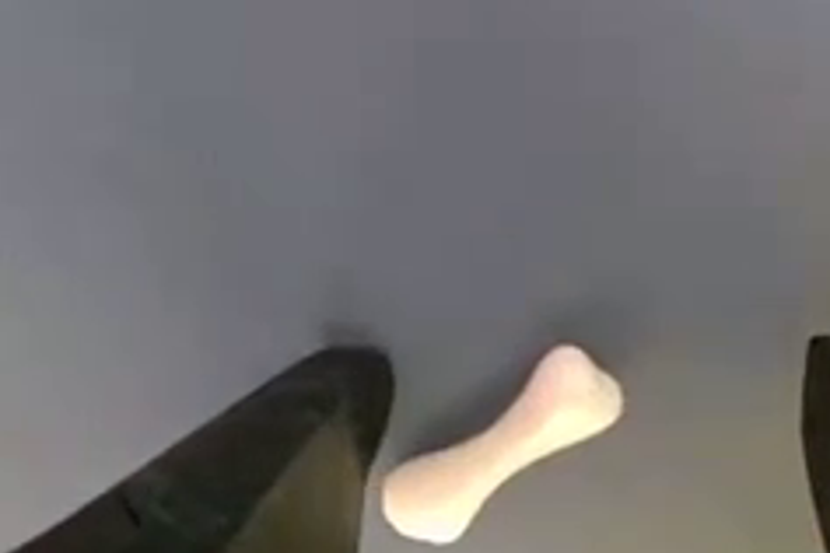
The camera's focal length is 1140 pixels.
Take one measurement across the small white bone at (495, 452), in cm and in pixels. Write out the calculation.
Actual size ≈ 2.5 cm
Opposite edges: (398, 527), (601, 372)
Size in pixels = sqrt((601 - 398)^2 + (527 - 372)^2) = 255 px
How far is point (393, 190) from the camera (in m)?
0.091
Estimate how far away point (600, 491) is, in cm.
11.1
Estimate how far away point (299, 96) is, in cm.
8.6
